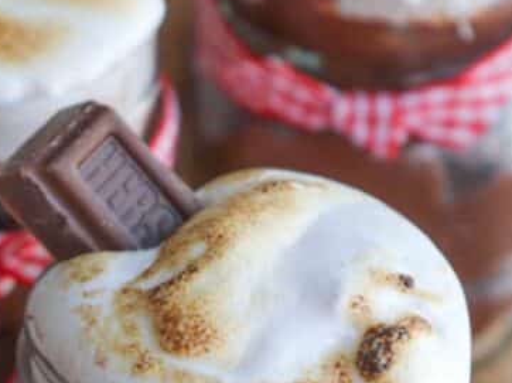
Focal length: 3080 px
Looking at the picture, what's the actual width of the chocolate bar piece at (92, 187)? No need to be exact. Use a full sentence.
The breadth of the chocolate bar piece at (92, 187) is about 21mm.
